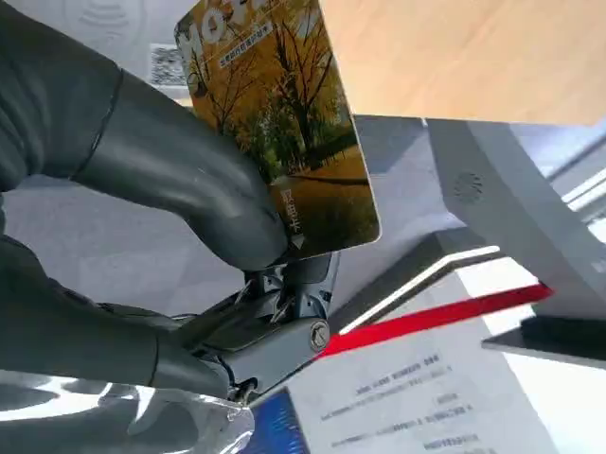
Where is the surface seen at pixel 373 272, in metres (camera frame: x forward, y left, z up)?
(4.163, -0.707, -0.465)

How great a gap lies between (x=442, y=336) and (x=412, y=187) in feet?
6.250

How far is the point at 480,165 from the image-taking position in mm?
1228

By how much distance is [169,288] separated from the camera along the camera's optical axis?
269.2 centimetres

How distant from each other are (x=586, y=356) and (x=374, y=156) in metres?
1.390

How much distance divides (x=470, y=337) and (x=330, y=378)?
245.3cm

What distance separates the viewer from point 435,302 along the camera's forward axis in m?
3.872

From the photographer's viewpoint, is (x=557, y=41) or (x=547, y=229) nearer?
(x=557, y=41)

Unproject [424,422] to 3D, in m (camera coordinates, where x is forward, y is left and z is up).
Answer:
(4.186, -1.238, -1.998)

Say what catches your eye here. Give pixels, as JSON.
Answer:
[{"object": "card", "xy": [289, 124]}]

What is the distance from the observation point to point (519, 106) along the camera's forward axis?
0.396 metres

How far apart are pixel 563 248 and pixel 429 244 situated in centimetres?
278.7

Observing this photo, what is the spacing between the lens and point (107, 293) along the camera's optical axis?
7.939 ft

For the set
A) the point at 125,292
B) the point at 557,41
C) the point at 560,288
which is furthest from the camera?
the point at 125,292

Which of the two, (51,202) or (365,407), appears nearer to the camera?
(51,202)

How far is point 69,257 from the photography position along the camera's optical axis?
1.921 metres

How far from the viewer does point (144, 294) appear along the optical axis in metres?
2.634

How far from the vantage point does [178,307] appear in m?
3.080
